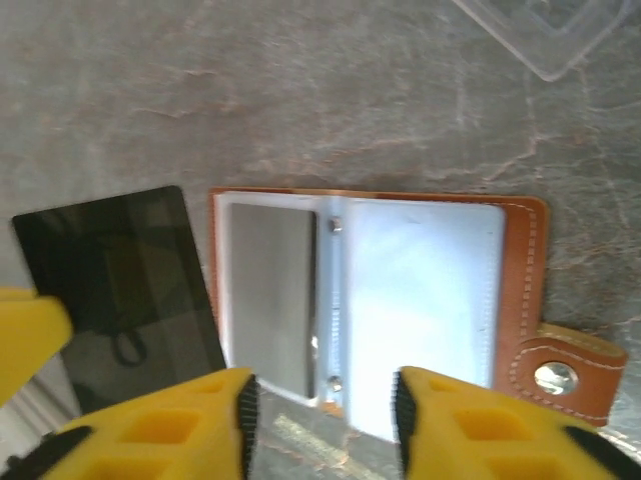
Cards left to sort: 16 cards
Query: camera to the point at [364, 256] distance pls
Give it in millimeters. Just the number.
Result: 148
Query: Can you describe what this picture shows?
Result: An open brown leather card holder with plastic sleeves lies on a grey, veined surface beside a shiny black card, with yellow gripper fingers at the edge of the view and part of a clear plastic item in the top corner.
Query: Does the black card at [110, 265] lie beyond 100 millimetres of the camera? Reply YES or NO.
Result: YES
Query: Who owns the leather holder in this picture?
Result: The photo can't tell me who owns it.
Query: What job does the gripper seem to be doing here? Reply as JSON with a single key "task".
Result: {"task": "handling cards around an open card holder, perhaps putting them in or taking them out"}
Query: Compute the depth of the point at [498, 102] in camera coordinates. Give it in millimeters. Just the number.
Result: 127
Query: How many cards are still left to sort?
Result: There are 16 cards left to sort.
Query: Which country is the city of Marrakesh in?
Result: Marrakesh is in Morocco.
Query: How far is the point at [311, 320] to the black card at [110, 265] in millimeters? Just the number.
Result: 83
